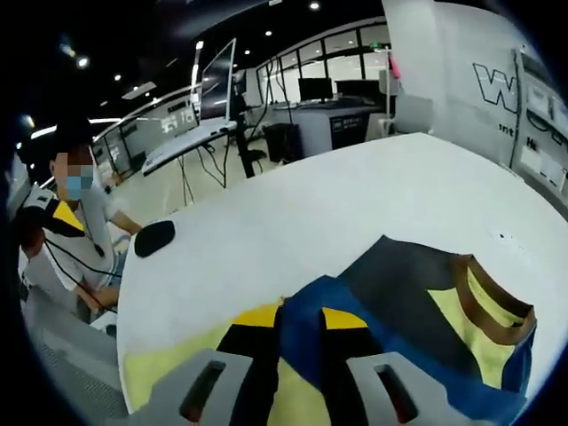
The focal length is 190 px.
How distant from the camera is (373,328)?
12.9cm

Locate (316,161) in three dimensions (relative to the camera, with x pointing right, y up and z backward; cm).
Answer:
(5.6, 15.7, -46.3)

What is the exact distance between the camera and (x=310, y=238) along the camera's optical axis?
0.247 m

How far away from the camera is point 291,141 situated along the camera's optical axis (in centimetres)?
228.7

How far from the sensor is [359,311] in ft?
0.469

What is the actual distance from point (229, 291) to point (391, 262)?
0.604ft

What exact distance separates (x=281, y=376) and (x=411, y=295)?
140 mm

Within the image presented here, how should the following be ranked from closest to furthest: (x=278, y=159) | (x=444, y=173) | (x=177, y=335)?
(x=177, y=335), (x=444, y=173), (x=278, y=159)

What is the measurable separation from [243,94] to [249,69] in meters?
3.843

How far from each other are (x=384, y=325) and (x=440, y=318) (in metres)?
0.063

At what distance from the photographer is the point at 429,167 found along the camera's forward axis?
382mm

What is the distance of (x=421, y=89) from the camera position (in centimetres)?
137.7

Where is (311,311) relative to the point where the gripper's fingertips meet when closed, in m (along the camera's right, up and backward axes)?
(0.003, -0.020, -0.018)

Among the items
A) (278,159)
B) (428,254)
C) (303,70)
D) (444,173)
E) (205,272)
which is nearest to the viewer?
(428,254)

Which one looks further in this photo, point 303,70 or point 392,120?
point 303,70

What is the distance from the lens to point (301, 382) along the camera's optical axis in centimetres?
11.0

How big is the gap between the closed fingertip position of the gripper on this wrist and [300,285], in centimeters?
6.6

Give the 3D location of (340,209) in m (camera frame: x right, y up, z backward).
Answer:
(0.072, 0.019, -0.287)

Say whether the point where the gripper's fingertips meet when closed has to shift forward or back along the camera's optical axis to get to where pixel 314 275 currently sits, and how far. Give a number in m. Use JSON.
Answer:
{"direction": "forward", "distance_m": 0.072}

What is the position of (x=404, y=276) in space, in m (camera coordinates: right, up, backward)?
(0.114, -0.057, -0.166)

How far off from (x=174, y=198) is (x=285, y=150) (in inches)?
70.08

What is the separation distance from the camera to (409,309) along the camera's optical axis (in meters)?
0.137

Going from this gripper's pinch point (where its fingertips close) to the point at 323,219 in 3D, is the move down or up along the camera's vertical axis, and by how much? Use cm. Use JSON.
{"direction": "up", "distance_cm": 5.9}

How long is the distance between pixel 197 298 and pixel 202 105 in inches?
26.69

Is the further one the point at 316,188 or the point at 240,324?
the point at 316,188

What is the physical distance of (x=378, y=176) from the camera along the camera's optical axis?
363 millimetres

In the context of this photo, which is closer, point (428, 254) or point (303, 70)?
point (428, 254)
